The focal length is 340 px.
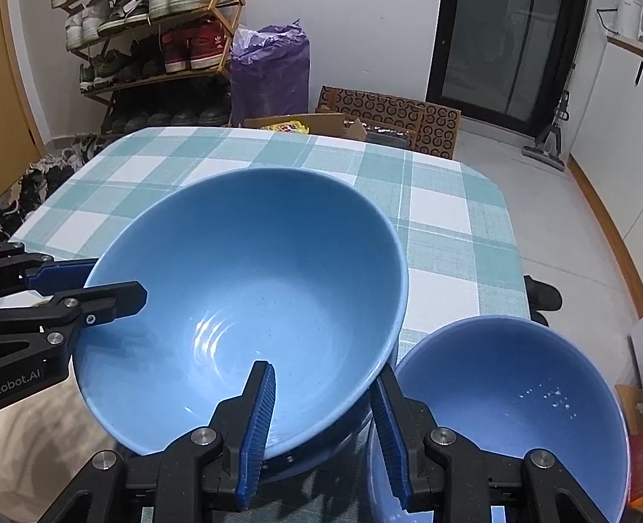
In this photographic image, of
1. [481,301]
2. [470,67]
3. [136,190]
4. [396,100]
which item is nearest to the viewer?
[481,301]

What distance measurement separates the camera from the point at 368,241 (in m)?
0.175

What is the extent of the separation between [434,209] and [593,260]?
1.119 m

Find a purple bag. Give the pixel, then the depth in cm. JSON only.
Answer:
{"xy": [268, 67], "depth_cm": 81.7}

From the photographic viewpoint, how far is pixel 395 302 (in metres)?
0.136

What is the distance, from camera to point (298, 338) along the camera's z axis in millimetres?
206

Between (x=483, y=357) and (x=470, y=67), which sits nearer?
(x=483, y=357)

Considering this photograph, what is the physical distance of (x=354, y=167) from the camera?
460mm

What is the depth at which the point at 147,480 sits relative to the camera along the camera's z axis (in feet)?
0.200

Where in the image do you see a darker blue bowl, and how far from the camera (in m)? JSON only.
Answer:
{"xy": [327, 451], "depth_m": 0.116}

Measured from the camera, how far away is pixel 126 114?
1.117 meters

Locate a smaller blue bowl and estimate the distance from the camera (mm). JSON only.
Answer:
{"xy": [514, 405], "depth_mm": 194}

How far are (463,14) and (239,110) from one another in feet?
4.149

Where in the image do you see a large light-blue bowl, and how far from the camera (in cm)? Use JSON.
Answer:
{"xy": [250, 294], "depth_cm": 22.7}

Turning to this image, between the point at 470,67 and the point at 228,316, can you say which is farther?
the point at 470,67

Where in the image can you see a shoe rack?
(151, 16)

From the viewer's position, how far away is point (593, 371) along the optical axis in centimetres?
15.6

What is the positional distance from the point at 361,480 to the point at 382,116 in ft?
3.657

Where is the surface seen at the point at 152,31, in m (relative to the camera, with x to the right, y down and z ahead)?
(-0.624, -0.877, 0.931)

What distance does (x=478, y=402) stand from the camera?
0.201 meters

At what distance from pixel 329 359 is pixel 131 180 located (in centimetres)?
42.7

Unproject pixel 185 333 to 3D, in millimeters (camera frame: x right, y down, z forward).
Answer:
(-89, 46, 206)
